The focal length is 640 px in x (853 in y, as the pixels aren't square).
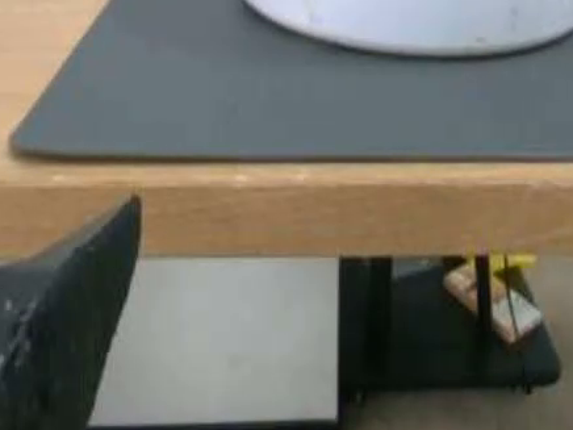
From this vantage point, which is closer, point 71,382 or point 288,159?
point 71,382

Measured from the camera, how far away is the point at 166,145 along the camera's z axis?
0.252 m

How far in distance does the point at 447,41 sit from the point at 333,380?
2.862 ft

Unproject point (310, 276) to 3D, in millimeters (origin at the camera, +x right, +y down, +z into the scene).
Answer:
(42, 77, 1055)

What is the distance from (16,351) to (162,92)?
0.203 metres

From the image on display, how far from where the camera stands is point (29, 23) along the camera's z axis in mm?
355

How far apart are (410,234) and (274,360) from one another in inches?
34.90

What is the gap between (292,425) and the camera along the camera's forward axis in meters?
1.160

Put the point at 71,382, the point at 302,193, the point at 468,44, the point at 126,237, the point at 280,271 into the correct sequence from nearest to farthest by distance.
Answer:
the point at 71,382
the point at 126,237
the point at 302,193
the point at 468,44
the point at 280,271

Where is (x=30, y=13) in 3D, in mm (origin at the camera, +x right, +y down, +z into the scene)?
(-140, -83, 365)

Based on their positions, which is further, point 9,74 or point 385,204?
point 9,74

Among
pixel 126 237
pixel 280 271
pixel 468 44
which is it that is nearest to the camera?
pixel 126 237

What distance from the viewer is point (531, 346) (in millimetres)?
1252

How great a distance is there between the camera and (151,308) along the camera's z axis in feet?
3.591

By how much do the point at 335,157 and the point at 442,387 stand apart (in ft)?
3.449

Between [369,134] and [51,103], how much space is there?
134mm

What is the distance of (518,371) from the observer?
1.213 m

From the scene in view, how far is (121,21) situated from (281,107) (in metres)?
0.119

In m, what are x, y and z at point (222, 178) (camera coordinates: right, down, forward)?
(-0.023, -0.010, 0.243)

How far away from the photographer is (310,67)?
0.989ft

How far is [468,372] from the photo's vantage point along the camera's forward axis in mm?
1212

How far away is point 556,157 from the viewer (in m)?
0.243

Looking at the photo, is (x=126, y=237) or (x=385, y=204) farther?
(x=385, y=204)
